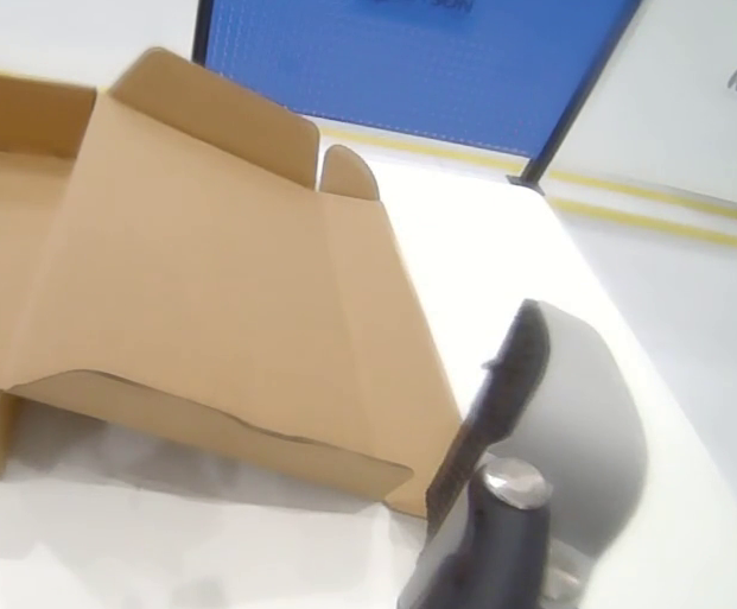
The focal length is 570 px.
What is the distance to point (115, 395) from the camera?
216 mm

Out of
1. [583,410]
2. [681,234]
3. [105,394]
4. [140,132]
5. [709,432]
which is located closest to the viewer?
[583,410]

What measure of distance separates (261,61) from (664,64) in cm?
163.1

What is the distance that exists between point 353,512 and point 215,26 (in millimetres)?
2213

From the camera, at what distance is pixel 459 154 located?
8.990 ft

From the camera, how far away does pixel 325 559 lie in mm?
285

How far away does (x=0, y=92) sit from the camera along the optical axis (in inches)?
16.01

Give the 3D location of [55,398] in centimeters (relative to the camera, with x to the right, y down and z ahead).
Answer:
(-13.0, 4.0, 21.5)

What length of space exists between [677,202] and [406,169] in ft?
9.669

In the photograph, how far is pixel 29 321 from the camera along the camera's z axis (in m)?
0.241

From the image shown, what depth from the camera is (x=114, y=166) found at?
365mm

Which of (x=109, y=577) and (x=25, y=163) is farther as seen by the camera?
(x=25, y=163)

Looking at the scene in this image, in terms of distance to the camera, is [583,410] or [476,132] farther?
[476,132]

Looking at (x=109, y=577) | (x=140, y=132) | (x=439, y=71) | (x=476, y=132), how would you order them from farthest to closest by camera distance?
1. (x=476, y=132)
2. (x=439, y=71)
3. (x=140, y=132)
4. (x=109, y=577)

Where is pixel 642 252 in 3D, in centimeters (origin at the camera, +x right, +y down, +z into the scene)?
(112.7, -21.4, 277.5)

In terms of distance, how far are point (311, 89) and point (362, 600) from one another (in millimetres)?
2334

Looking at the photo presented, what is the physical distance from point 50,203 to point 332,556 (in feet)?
1.081

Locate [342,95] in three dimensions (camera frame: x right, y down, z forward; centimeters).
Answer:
(-11.3, -85.0, 241.4)

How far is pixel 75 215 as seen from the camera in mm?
309

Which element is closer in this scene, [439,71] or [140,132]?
[140,132]

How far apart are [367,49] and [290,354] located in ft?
7.264

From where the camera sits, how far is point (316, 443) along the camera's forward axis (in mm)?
248

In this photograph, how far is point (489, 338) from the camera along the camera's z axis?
467 mm
